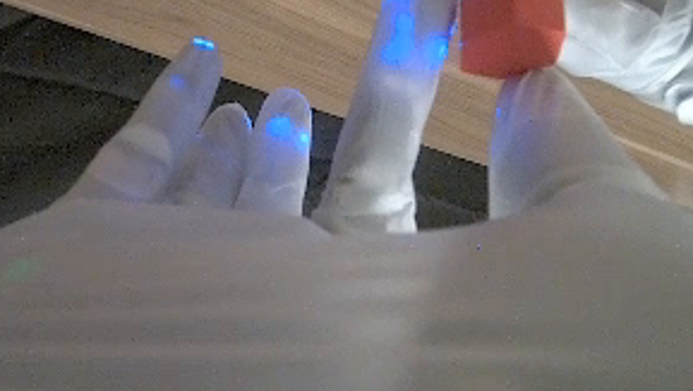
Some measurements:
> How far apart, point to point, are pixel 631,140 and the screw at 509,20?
56.6 cm
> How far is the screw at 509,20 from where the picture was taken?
11.9 cm
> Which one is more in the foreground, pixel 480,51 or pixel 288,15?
Pixel 480,51
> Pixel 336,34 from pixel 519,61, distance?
36.6 cm
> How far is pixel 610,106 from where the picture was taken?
54.7 cm
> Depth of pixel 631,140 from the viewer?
61.6 cm
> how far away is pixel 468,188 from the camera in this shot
74.6 cm
